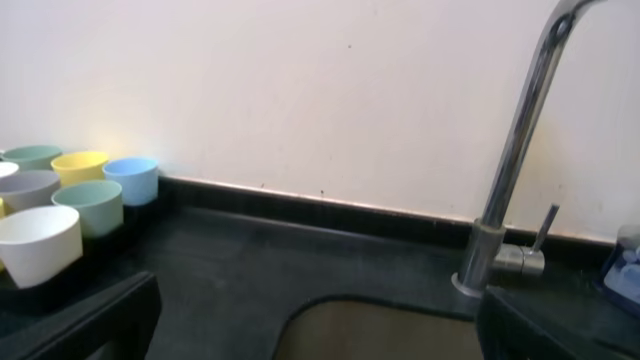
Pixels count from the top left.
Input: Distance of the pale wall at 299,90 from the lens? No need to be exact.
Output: 468mm
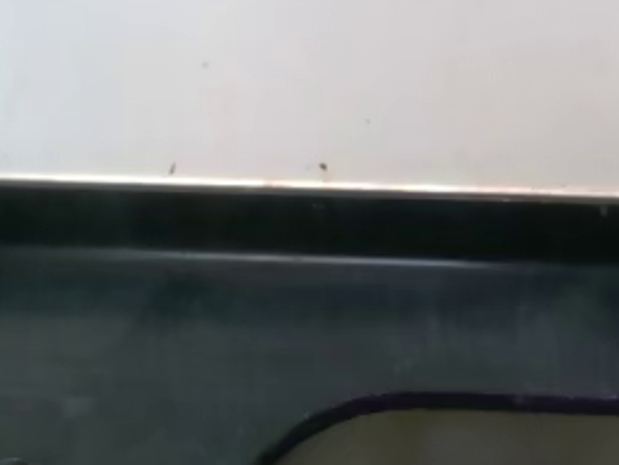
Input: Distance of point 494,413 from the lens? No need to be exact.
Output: 368mm
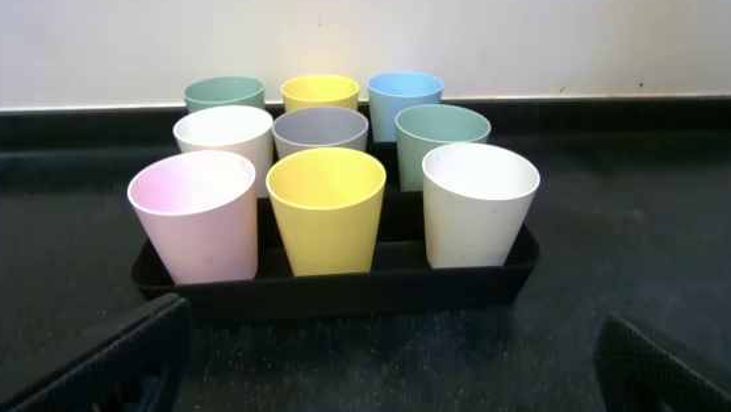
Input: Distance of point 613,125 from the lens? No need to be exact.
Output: 510mm
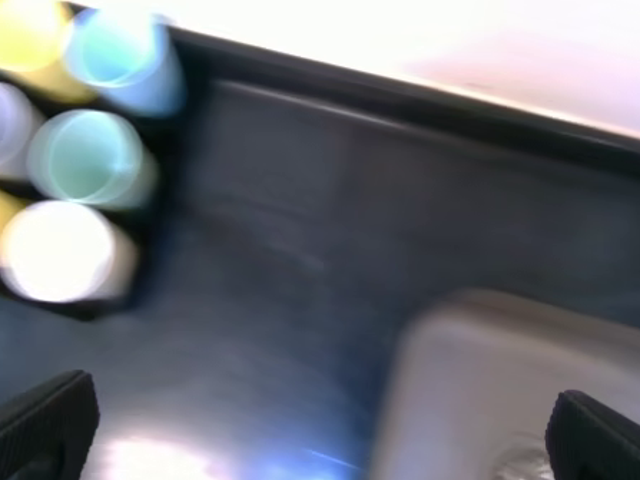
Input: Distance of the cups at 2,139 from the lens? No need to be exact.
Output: 379mm
